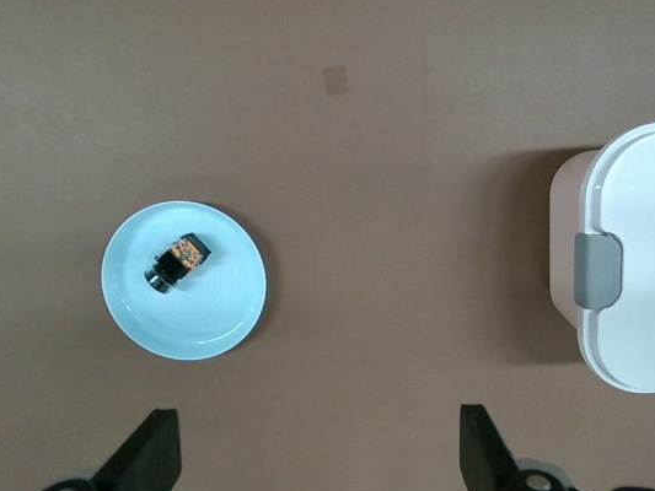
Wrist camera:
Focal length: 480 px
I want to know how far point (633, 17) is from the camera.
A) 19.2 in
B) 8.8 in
A)

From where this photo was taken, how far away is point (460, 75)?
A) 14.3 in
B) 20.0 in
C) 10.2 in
B)

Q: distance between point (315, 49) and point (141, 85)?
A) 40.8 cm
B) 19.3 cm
B)

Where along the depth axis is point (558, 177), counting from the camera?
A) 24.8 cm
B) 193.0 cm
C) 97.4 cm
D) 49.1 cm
D)

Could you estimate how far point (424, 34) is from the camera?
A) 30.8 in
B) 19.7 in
B)

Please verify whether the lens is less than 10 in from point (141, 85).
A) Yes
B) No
B)

